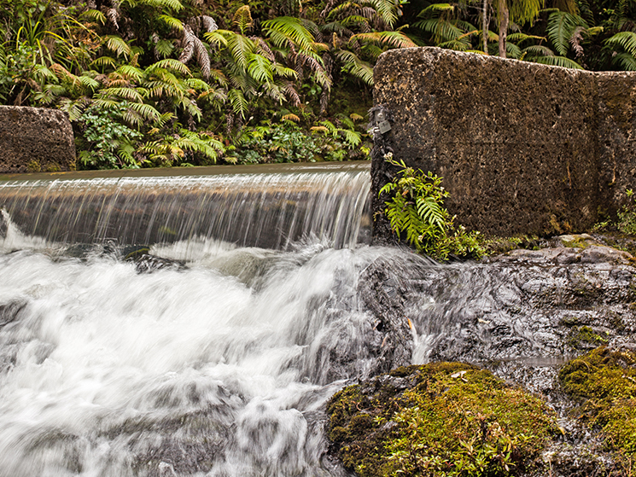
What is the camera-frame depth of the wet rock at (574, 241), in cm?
392.6
